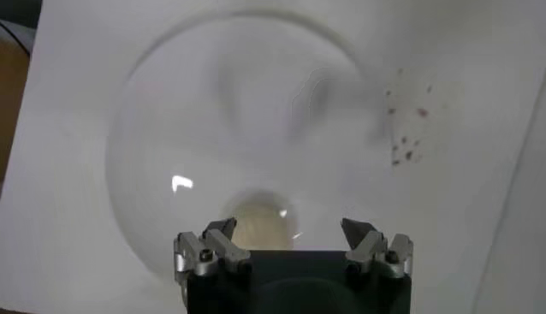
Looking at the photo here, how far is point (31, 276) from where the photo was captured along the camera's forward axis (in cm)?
32.3

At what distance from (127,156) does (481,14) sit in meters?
0.456

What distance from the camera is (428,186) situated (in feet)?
1.188

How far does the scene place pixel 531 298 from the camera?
31.7 centimetres

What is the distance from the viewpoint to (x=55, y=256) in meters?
0.323

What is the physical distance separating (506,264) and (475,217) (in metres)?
0.065

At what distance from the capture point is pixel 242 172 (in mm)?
335

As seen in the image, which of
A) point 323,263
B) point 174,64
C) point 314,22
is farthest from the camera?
point 314,22

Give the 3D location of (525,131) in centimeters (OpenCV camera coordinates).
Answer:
(33.6, -3.4, 37.0)

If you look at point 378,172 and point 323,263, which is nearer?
point 323,263

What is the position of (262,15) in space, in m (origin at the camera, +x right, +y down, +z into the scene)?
(-0.012, -0.161, 0.325)

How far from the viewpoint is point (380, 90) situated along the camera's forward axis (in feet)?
1.129

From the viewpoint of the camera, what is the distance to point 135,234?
0.321 metres

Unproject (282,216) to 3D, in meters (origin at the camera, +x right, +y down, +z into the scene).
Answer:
(0.012, 0.072, 0.342)

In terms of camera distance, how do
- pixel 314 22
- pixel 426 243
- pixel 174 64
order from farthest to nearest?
pixel 426 243 → pixel 314 22 → pixel 174 64

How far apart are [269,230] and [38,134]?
27.8 cm

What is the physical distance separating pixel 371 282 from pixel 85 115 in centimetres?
33.1

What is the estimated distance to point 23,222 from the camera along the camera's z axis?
0.318 meters

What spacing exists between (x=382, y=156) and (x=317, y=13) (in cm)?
18.4

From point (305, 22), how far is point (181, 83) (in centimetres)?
15.8

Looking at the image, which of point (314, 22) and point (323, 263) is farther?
point (314, 22)

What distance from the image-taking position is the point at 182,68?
12.12 inches

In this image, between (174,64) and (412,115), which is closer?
(174,64)
